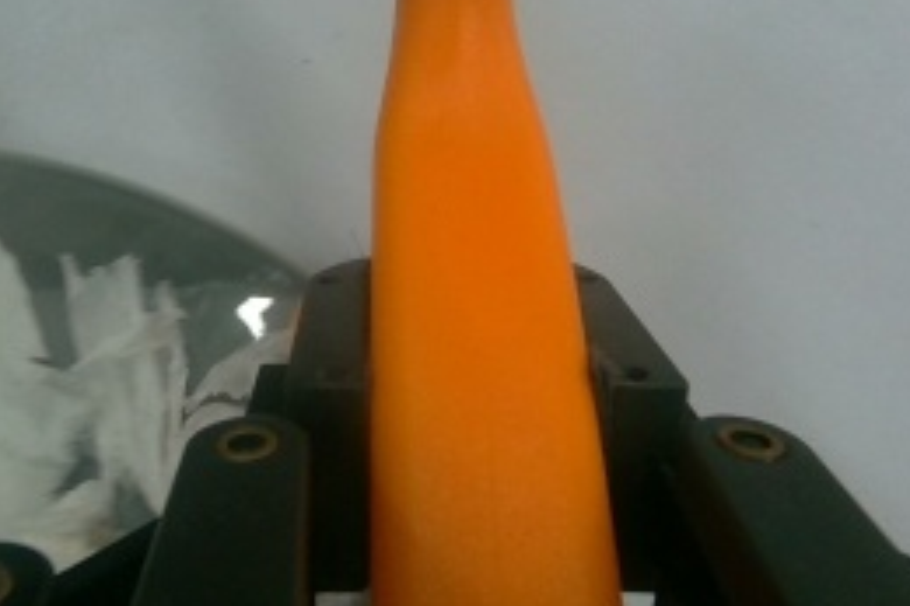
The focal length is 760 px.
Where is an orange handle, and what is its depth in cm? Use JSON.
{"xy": [491, 534], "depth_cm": 7.0}
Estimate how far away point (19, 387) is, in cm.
15.6
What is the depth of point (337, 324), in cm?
9.0
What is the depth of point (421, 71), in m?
0.098
